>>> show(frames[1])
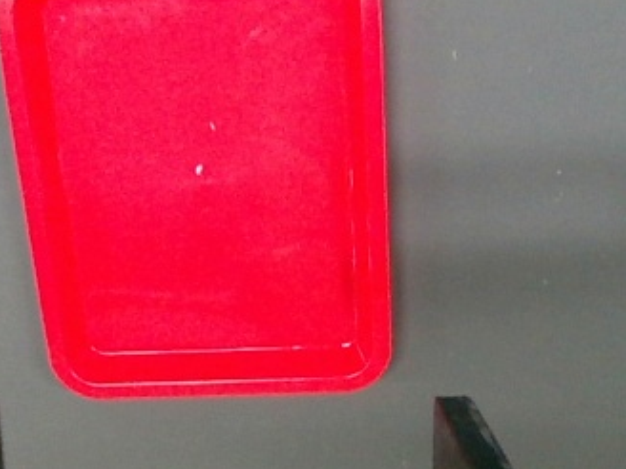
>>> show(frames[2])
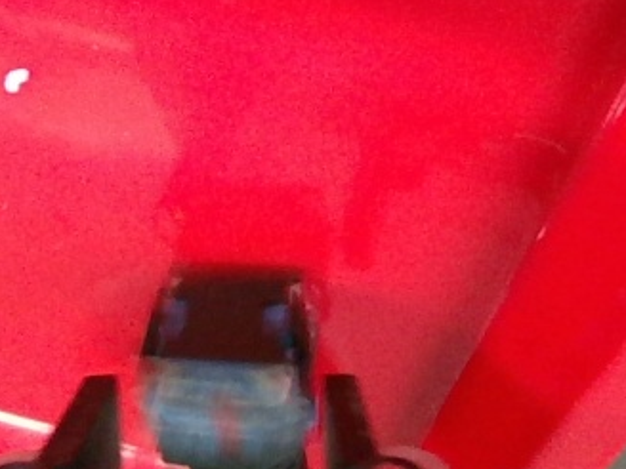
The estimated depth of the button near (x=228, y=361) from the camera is 5.7 inches.
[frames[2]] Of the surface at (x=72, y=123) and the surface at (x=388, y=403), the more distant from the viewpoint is the surface at (x=388, y=403).
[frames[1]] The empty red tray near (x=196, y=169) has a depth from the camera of 21.6 inches.
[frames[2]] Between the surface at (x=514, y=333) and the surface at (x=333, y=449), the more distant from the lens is the surface at (x=514, y=333).
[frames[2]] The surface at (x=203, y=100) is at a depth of 5.7 inches.
